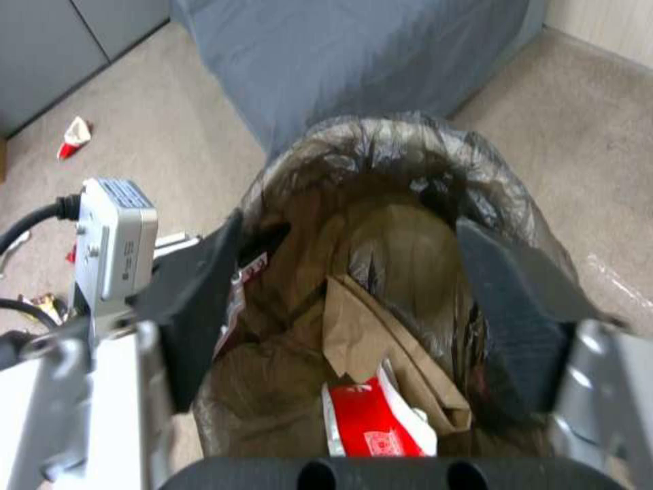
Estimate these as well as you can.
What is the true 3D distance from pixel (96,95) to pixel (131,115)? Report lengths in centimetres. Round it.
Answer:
About 34 cm, straight-line.
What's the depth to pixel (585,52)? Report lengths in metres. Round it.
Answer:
0.81 m.
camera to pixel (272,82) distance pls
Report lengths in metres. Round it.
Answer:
Roughly 0.61 m.
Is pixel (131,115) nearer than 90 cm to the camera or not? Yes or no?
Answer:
No.
